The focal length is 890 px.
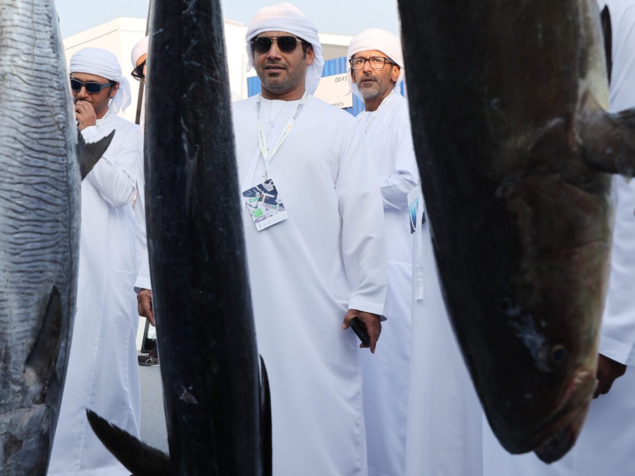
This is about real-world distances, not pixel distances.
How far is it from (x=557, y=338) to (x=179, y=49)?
0.56m

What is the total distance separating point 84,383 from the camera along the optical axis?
4427 mm

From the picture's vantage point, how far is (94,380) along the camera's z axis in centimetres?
446

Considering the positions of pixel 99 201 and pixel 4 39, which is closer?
pixel 4 39

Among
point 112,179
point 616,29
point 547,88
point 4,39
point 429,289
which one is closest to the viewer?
point 547,88

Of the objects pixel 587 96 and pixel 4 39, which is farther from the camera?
pixel 4 39

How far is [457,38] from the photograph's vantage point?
63 cm

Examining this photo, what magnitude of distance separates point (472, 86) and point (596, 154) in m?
0.10

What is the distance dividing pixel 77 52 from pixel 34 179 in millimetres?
3254

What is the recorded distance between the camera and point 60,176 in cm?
135

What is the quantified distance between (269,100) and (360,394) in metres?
1.21

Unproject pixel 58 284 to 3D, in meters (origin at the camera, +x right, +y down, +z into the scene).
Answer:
(-0.39, 0.07, 1.30)

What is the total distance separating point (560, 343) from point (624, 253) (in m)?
1.54

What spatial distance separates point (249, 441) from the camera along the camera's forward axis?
1011 millimetres

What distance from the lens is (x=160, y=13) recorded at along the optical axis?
100cm

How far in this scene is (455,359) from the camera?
323cm

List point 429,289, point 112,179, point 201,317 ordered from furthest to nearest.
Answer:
point 112,179
point 429,289
point 201,317

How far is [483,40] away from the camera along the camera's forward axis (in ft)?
2.04

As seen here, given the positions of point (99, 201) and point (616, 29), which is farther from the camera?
point (99, 201)

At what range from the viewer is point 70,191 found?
4.45 ft

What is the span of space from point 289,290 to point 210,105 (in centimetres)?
235

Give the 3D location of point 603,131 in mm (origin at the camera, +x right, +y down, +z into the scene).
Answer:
(197, -74, 623)

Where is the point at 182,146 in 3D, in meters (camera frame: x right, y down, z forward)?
(-0.15, -0.10, 0.99)
